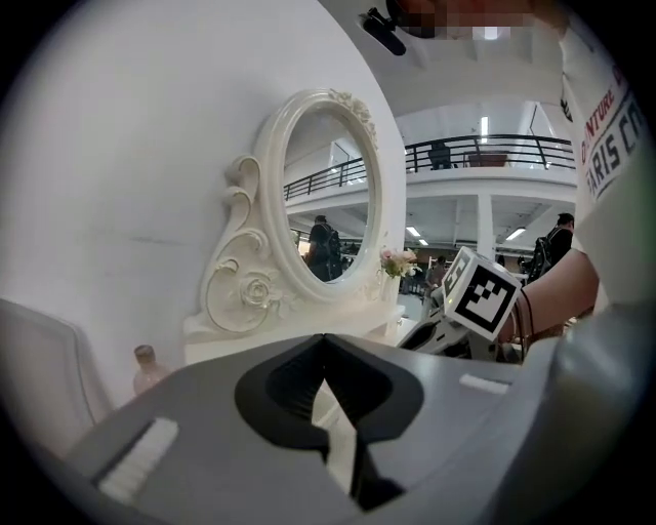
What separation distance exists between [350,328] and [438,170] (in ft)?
11.466

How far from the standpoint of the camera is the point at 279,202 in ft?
0.893

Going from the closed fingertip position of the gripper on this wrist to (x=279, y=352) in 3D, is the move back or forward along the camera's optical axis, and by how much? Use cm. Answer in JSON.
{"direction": "back", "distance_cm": 3.4}

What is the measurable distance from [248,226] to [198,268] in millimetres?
116

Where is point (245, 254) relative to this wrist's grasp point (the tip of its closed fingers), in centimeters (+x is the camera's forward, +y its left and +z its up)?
(14.2, 14.8, 6.4)

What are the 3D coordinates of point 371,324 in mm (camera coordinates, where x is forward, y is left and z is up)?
(426, -134, -188)

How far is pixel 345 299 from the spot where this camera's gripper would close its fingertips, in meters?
0.397

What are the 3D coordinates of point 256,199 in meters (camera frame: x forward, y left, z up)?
(0.248, 0.121, 0.107)

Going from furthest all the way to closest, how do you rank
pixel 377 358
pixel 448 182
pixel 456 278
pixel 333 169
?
pixel 448 182 → pixel 333 169 → pixel 456 278 → pixel 377 358

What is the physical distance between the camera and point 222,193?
9.41 inches

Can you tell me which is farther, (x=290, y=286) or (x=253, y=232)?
(x=290, y=286)

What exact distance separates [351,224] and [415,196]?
300.5cm

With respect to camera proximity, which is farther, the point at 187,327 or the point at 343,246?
the point at 343,246

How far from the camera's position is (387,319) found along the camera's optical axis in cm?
49.0

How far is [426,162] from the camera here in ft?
9.152

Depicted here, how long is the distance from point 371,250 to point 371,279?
0.396 feet

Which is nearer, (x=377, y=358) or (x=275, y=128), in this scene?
(x=377, y=358)

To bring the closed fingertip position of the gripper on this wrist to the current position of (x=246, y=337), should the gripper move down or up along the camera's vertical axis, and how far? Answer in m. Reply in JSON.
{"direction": "down", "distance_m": 0.095}

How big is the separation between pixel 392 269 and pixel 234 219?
0.676 meters

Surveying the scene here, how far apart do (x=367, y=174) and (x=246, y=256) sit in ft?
1.983

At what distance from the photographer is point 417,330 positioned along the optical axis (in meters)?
0.205

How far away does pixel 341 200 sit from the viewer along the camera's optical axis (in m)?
0.497

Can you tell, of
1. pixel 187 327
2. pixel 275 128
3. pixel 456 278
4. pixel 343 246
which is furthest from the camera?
pixel 343 246

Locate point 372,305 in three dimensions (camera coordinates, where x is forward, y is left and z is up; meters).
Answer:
(0.645, -0.203, -0.194)

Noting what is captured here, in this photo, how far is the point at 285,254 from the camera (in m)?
0.298

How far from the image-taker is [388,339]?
507mm

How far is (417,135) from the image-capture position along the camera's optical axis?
9.902 feet
